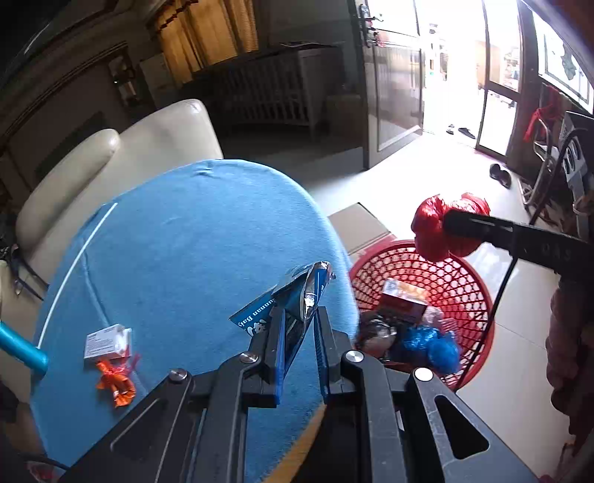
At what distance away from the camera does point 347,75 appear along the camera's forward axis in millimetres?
1581

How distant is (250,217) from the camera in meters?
0.360

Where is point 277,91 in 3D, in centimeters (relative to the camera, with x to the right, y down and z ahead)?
(-15.8, -138.4, 157.2)

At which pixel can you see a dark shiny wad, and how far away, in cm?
(375, 330), 28.7 cm

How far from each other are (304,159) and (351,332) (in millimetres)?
1634

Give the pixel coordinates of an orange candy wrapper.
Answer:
[114, 382]

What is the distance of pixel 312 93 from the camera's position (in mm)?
1474

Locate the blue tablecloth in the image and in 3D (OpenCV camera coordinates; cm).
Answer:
(185,242), at (-18.8, -2.1, 35.4)

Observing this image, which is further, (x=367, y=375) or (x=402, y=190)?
(x=402, y=190)

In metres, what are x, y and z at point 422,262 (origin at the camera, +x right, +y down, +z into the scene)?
(0.211, 0.013, 0.341)

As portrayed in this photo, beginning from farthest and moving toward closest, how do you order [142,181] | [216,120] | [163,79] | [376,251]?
[163,79]
[216,120]
[142,181]
[376,251]

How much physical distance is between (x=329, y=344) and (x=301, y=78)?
6.135 ft

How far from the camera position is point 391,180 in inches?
52.44

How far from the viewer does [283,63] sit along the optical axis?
130.2 cm

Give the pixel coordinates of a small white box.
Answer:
(107, 340)

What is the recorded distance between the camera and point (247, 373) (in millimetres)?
73

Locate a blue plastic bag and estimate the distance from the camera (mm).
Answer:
(431, 346), 263 mm

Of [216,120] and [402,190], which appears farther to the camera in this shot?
[216,120]

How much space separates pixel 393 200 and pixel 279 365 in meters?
1.319

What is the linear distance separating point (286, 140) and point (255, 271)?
1951 mm

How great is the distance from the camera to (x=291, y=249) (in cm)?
30.1

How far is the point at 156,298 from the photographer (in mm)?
288
